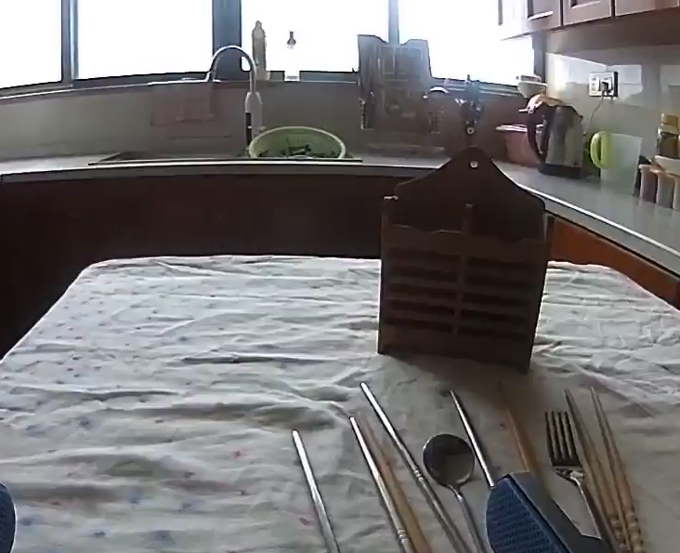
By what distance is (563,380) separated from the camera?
0.48 meters

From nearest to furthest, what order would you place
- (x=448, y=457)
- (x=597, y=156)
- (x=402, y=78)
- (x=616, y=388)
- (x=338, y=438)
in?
1. (x=448, y=457)
2. (x=338, y=438)
3. (x=616, y=388)
4. (x=597, y=156)
5. (x=402, y=78)

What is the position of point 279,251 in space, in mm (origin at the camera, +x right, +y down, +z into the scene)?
(-175, -73, 1650)

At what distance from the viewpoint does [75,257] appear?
157.7cm

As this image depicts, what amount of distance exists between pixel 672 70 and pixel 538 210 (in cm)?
136.2

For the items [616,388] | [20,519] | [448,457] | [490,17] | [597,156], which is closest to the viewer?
[20,519]

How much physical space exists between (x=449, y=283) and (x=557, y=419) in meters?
0.15

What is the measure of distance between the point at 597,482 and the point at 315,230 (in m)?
1.35

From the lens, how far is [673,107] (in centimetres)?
145.2

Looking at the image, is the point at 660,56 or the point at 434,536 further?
the point at 660,56

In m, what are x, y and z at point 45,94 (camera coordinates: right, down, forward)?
(-1.122, -0.736, 1.951)

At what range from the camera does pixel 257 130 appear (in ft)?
6.34

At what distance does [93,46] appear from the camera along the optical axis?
6.920ft

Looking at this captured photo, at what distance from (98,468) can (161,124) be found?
6.264 feet

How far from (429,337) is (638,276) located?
1.900ft

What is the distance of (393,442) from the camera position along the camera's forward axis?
0.38 metres

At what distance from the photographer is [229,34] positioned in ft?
7.05

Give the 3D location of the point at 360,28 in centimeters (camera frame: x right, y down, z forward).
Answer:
(11.3, -101.5, 220.8)

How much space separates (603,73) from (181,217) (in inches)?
61.16

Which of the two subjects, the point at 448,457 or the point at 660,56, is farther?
the point at 660,56

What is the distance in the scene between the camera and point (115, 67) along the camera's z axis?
2148 millimetres

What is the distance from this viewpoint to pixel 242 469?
0.34 m

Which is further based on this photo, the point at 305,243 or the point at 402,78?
the point at 402,78
